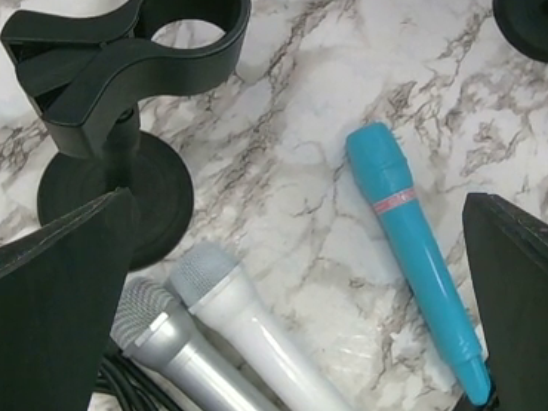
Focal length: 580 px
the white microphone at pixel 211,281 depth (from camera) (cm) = 39
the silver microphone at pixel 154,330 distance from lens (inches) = 14
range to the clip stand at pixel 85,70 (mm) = 219
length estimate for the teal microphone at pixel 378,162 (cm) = 23
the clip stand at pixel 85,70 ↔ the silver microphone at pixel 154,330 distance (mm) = 209
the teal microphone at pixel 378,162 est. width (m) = 0.03
